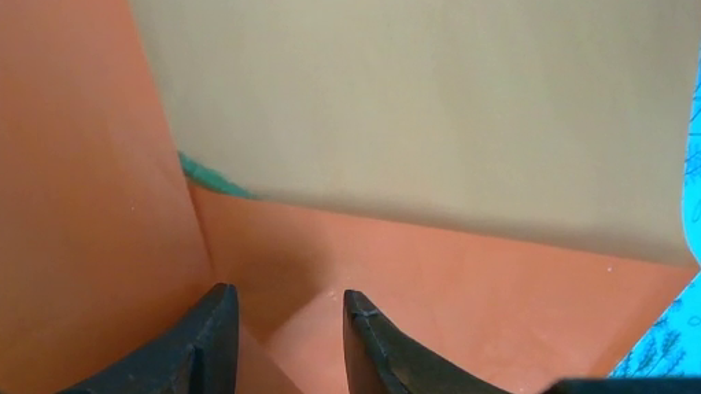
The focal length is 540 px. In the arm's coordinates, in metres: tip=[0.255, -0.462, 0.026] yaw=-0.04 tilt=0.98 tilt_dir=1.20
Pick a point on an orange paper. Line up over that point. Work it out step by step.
Orange paper: pixel (32, 235)
Spot straight below the gripper: (273, 294)
Error right in the picture: about -0.065 m
Error up in the picture: about 0.016 m
Picture right, in the arm's axes = (cos(yaw), sin(yaw)) = (cos(-0.04), sin(-0.04)) = (0.999, -0.040)
Picture up, in the arm's axes = (-sin(yaw), cos(yaw)) = (0.040, 0.999)
Move = error right * picture right + error up * picture up = -0.065 * (0.999, -0.040) + 0.016 * (0.040, 0.999) = (-0.064, 0.019) m
Goal = tip + move = (0.255, -0.462) + (-0.064, 0.019) = (0.191, -0.443) m
Length of the move = sqrt((-0.064)^2 + 0.019^2) = 0.067 m
Lined up to begin with (within 0.02 m)? 0.067 >= 0.02, so no
